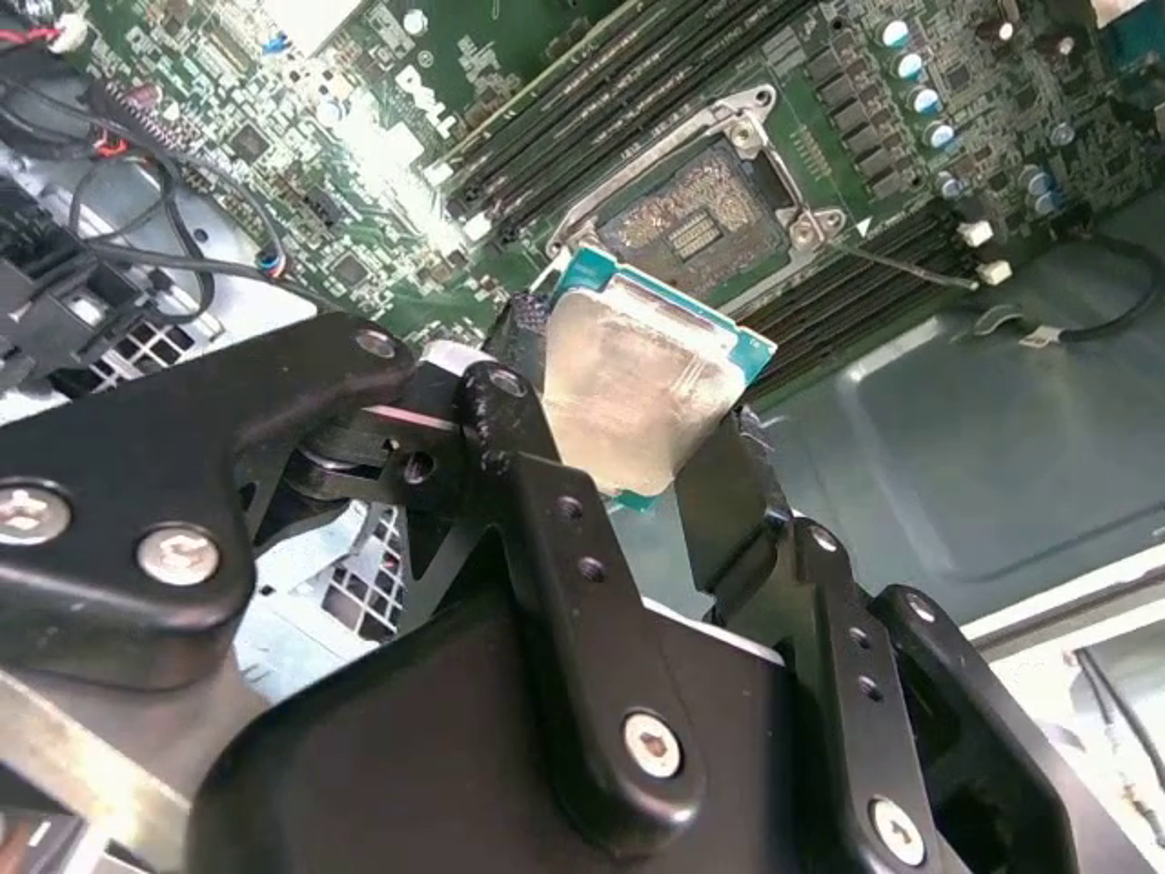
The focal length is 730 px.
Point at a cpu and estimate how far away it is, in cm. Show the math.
Position in the image: (627, 394)
Edges: (545, 339), (711, 429)
Span in pixels = sqrt((711 - 545)^2 + (429 - 339)^2) = 189 px
Real span: about 4.0 cm
Distance = focal length * real span / span in pixels = 730 * 4.0 / 189 = 15.4 cm
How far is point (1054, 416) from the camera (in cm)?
24.0
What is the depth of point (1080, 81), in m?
0.251
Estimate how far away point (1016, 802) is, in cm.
8.7
